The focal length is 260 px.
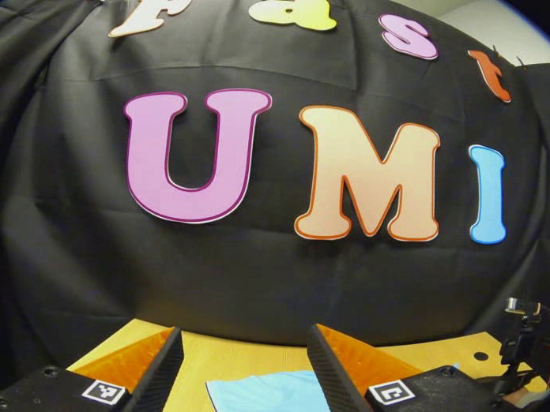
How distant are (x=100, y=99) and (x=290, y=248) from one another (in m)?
0.60

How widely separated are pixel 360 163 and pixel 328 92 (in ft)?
0.62

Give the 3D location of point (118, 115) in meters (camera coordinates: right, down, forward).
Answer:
(-0.350, -0.247, 0.467)

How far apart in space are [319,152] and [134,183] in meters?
0.39

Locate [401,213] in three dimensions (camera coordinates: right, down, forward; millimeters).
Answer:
(266, 13, 482)

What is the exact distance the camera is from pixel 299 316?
0.51 m

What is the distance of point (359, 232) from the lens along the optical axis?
485 millimetres

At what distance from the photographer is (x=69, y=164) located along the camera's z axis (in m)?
0.45

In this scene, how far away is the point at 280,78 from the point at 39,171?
25.37 inches

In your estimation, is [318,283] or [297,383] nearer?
[297,383]

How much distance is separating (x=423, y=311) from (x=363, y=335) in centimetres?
17.0

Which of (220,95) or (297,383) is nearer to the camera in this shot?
(297,383)

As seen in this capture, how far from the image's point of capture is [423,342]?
51.3cm

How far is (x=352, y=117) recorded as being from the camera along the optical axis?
48.6 centimetres

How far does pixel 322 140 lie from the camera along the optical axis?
0.48 metres

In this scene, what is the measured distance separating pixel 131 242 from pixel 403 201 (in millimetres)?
592

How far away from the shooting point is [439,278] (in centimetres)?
49.1

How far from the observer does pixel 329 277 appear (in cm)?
49.7

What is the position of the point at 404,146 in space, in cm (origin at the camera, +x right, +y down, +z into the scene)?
(28.4, -15.1, 48.5)

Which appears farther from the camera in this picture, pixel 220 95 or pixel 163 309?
pixel 163 309

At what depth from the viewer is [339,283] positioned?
49.8 cm
